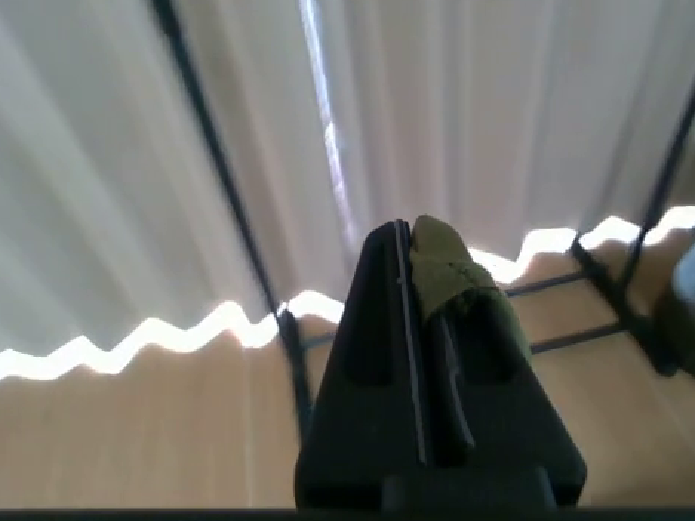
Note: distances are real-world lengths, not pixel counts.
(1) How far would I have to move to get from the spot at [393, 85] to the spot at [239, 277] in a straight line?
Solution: 21.0 inches.
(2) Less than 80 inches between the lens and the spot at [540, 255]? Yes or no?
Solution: Yes.
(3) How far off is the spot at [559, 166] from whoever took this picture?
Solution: 41.0 inches.
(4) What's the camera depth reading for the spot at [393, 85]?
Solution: 33.4 inches.
